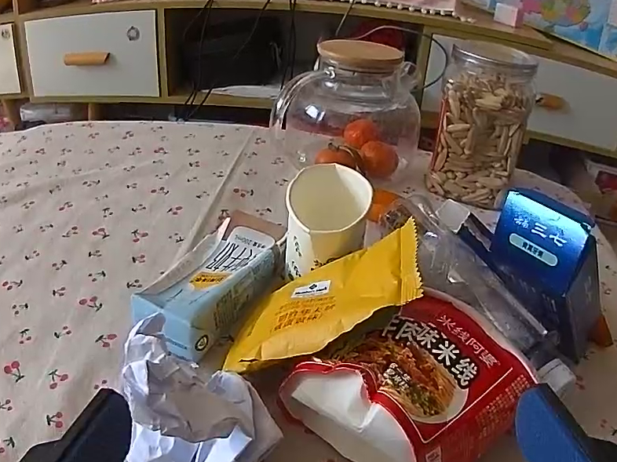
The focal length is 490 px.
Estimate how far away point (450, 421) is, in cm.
21.0
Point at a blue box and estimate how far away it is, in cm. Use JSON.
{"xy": [545, 241], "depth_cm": 23.7}
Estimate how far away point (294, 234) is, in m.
0.29
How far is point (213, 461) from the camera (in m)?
0.21
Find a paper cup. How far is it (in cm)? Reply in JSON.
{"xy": [326, 199], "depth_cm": 30.4}
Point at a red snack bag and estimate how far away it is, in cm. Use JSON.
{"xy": [414, 394], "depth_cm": 21.1}
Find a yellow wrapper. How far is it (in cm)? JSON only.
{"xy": [326, 302], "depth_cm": 25.7}
